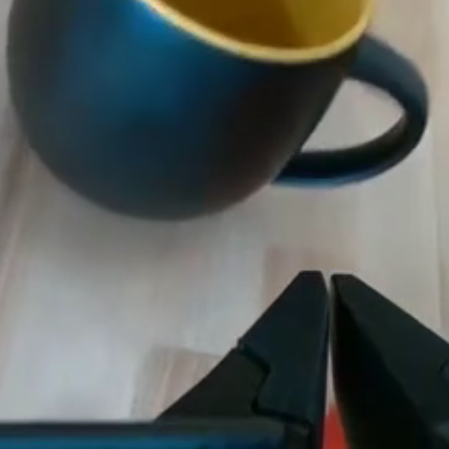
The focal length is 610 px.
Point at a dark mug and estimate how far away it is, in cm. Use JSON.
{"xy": [183, 61], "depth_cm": 14.1}
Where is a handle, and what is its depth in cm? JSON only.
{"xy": [384, 70], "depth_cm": 18.2}
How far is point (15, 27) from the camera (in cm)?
16.9
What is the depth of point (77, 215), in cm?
22.7
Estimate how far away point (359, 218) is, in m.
0.28
